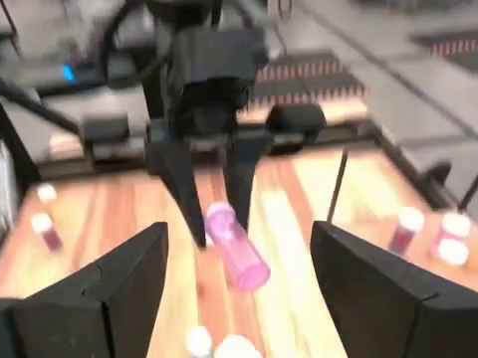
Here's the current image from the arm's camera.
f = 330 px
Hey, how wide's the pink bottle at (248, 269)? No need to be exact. About 2 cm.
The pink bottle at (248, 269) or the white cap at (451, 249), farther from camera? The white cap.
